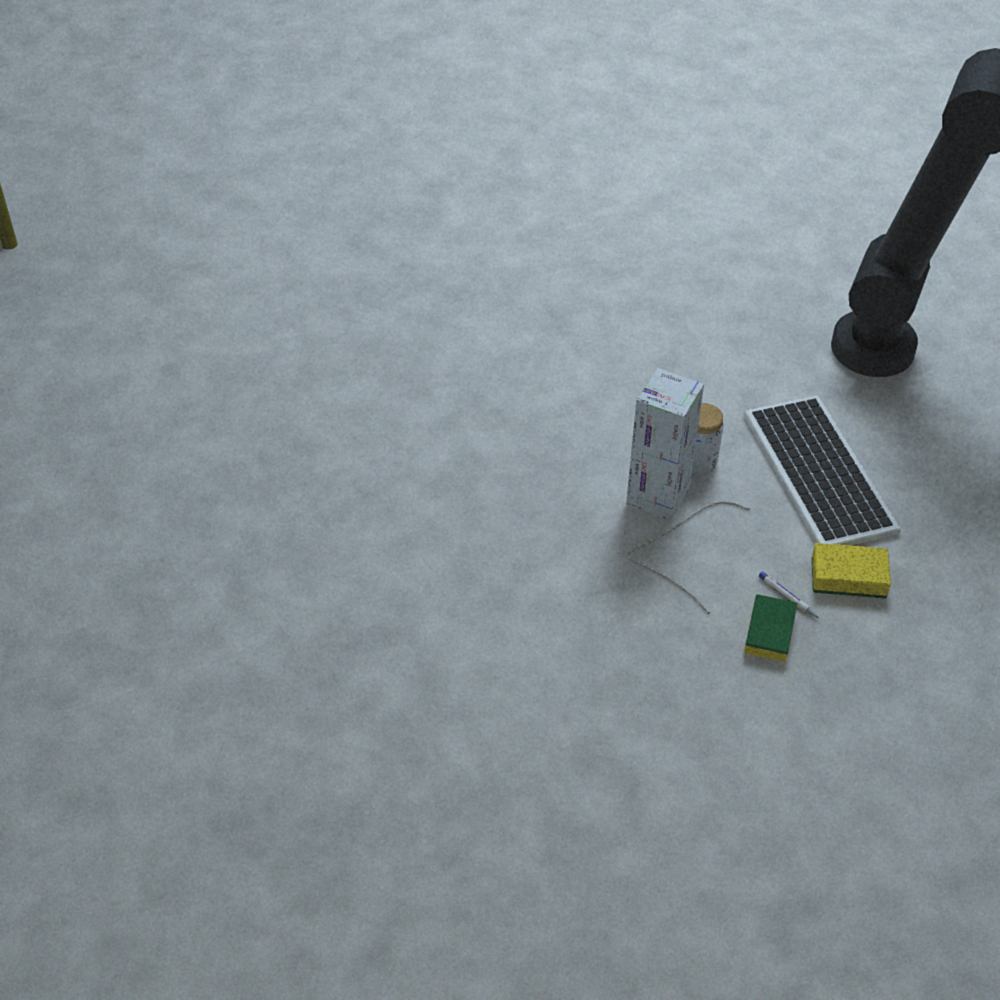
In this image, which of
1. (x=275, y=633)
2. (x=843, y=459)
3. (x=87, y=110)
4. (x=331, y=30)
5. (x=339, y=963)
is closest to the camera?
(x=339, y=963)

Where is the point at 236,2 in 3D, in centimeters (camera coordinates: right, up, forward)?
(-56.7, 107.1, 335.3)

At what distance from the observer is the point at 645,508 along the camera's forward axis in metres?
2.377

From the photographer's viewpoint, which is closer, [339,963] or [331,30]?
[339,963]

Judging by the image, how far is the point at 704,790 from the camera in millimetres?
2055

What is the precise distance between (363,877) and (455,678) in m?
0.326

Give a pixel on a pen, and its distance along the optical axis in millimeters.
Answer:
(786,593), 2265 millimeters

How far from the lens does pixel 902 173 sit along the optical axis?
2.958 metres

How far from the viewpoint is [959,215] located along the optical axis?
9.426 ft

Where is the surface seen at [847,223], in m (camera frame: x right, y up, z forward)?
(0.637, 0.507, 2.856)

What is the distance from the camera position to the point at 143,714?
6.990 ft

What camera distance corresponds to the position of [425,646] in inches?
87.00

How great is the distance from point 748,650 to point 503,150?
4.085 ft

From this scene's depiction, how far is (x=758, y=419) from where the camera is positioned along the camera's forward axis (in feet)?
8.177

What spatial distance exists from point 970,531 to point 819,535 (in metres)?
0.235

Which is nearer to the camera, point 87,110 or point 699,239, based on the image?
point 699,239

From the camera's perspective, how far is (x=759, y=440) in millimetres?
2474

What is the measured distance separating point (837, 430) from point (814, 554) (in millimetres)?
279
